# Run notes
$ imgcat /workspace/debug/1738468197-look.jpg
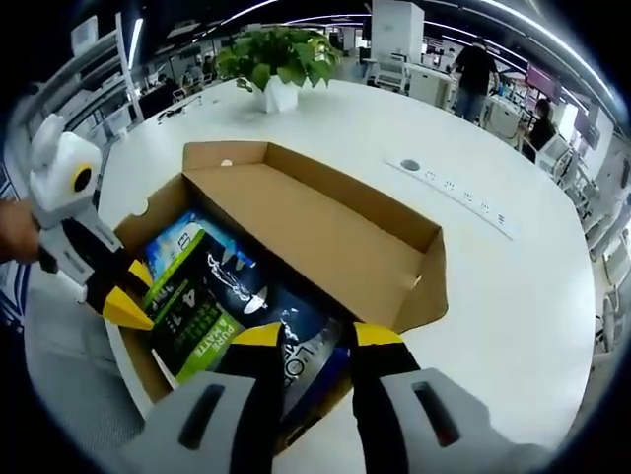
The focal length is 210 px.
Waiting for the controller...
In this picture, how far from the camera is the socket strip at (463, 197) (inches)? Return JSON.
{"estimate_in": 12.1}
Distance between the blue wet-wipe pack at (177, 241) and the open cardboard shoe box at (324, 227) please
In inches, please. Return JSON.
{"estimate_in": 7.4}
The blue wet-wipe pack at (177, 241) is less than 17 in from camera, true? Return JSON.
{"estimate": true}
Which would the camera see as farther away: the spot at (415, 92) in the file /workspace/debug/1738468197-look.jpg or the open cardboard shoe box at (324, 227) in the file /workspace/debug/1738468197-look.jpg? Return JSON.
{"estimate": "spot at (415, 92) in the file /workspace/debug/1738468197-look.jpg"}
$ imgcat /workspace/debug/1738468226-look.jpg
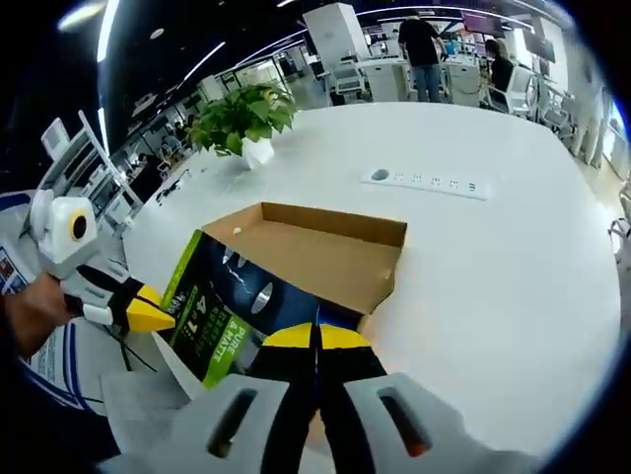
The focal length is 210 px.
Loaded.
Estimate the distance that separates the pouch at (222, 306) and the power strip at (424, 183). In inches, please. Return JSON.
{"estimate_in": 16.5}
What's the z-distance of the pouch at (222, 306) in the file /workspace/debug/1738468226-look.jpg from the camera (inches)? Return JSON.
{"estimate_in": 5.5}
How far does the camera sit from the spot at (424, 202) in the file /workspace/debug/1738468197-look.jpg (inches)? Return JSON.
{"estimate_in": 11.8}
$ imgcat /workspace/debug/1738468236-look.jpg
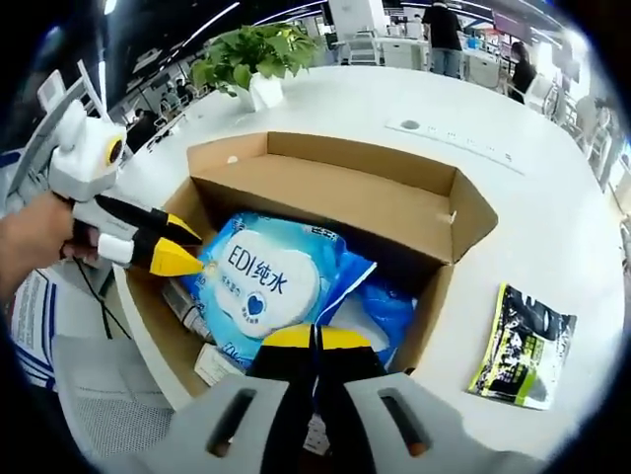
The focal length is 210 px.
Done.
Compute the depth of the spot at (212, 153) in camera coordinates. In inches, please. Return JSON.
{"estimate_in": 9.8}
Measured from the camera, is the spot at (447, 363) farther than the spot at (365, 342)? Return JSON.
{"estimate": true}
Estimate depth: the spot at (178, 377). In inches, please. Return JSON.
{"estimate_in": 3.6}
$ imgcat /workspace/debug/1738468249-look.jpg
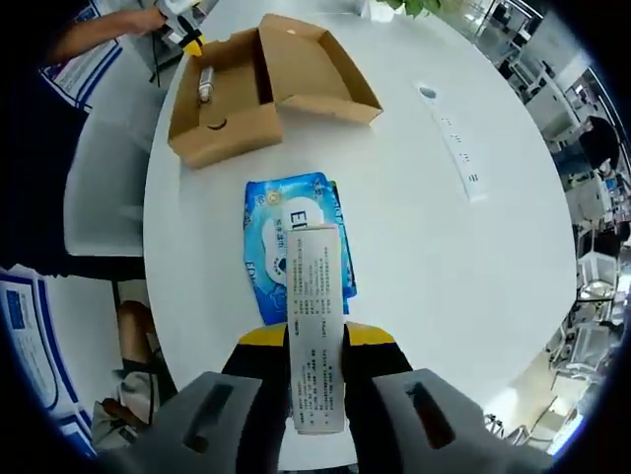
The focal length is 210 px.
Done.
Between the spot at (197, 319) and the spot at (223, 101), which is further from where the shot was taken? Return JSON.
{"estimate": "spot at (223, 101)"}
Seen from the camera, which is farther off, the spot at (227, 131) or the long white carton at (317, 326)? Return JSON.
{"estimate": "spot at (227, 131)"}
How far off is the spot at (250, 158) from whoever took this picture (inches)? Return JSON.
{"estimate_in": 11.6}
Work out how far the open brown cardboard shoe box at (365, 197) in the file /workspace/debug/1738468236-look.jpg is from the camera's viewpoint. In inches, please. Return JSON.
{"estimate_in": 7.1}
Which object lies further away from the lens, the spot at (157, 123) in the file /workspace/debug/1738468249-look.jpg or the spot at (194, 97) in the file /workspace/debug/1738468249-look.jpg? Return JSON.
{"estimate": "spot at (157, 123) in the file /workspace/debug/1738468249-look.jpg"}
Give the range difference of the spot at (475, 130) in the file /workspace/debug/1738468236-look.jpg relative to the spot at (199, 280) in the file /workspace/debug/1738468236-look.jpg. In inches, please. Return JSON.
{"estimate_in": 4.8}
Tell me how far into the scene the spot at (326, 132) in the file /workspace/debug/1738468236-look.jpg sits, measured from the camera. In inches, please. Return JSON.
{"estimate_in": 14.8}
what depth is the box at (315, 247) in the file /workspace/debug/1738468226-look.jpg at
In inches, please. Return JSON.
{"estimate_in": 12.6}
